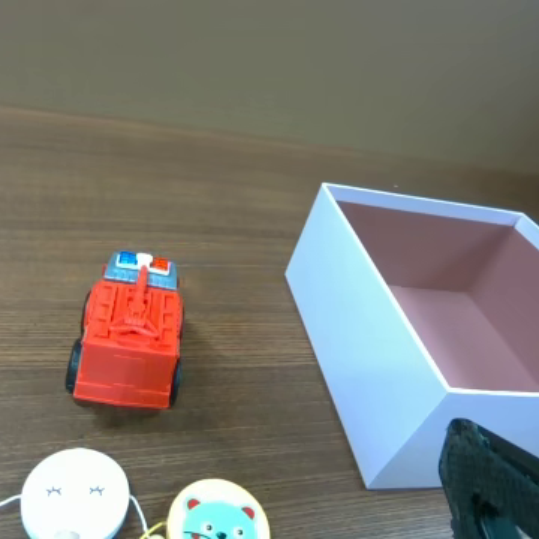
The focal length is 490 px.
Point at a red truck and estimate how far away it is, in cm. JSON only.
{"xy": [129, 333], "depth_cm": 23.5}
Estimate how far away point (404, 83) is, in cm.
64.3
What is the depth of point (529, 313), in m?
0.387
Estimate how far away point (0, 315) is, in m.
0.312
